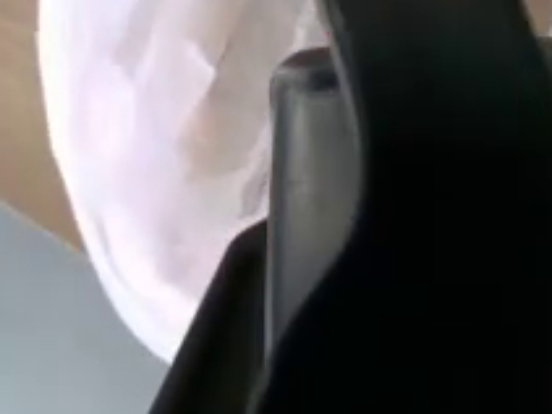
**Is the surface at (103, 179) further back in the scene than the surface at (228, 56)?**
No.

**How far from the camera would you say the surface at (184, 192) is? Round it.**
50 cm.

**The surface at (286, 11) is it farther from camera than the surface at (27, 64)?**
No.

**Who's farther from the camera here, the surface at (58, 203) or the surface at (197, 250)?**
The surface at (58, 203).

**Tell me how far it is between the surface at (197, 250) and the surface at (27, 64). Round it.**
28 cm.

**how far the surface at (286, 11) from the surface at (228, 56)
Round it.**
4 cm.

